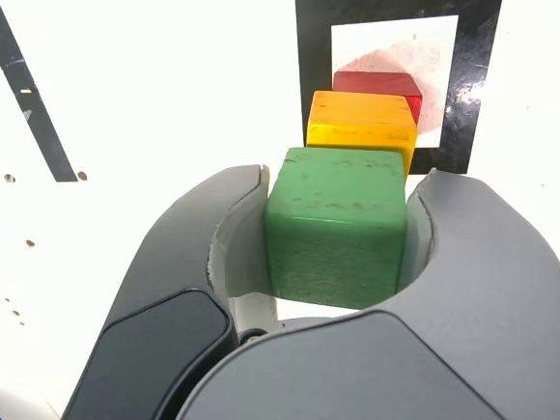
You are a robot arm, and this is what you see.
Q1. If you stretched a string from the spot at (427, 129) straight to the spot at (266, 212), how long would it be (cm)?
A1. 15.1 centimetres

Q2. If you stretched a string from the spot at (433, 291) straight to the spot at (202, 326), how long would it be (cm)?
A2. 4.1 centimetres

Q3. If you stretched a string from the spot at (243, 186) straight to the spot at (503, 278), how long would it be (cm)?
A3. 6.2 centimetres

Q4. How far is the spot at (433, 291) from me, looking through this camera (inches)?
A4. 2.6 inches

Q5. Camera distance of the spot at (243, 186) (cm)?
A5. 10.1 centimetres

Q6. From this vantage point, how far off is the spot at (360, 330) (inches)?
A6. 2.4 inches

